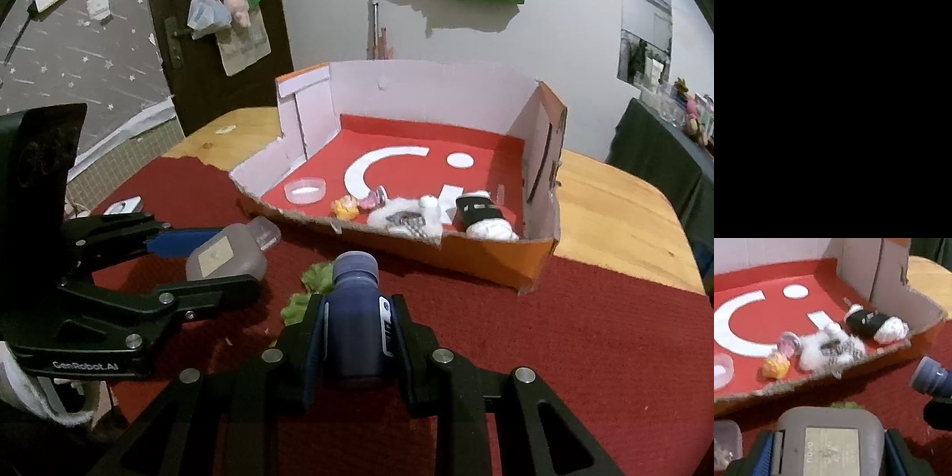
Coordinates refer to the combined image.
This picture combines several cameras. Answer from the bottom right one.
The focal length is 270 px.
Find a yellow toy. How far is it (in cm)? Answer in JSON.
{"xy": [776, 366], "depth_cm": 20.9}
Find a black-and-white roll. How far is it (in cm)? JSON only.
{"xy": [874, 323], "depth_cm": 26.2}
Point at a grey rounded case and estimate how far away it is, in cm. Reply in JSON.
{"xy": [827, 460], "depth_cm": 10.3}
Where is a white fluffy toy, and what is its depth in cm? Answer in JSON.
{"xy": [830, 350], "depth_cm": 23.3}
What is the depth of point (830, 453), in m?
0.105
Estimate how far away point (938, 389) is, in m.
0.143
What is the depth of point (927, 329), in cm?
21.9
